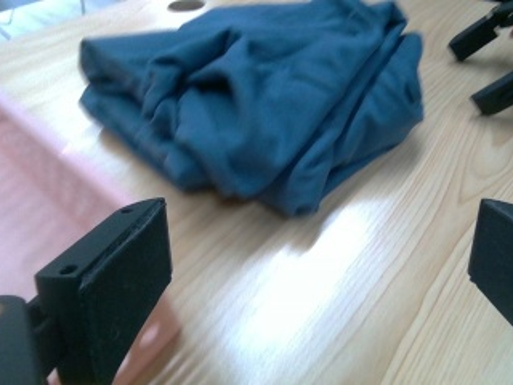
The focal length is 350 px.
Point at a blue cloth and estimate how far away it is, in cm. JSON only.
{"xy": [258, 100], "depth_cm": 19.3}
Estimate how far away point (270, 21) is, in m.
0.261
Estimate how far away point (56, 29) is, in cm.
41.8
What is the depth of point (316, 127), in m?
0.193
